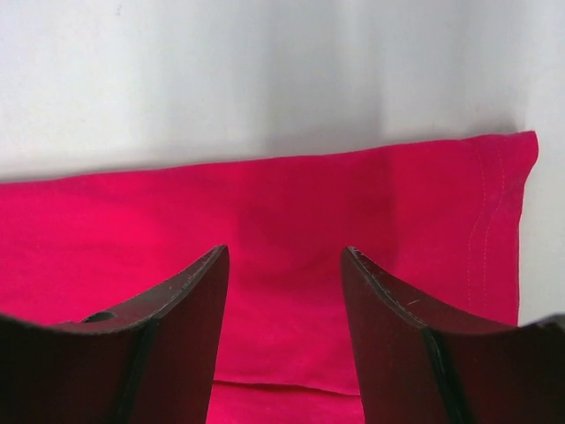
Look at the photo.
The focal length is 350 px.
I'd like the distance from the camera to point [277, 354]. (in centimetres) around 19.2 cm
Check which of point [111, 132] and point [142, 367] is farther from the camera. point [111, 132]
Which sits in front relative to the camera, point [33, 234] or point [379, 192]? point [379, 192]
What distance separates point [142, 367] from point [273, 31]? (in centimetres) around 15.6 cm
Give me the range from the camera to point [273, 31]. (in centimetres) around 16.5 cm
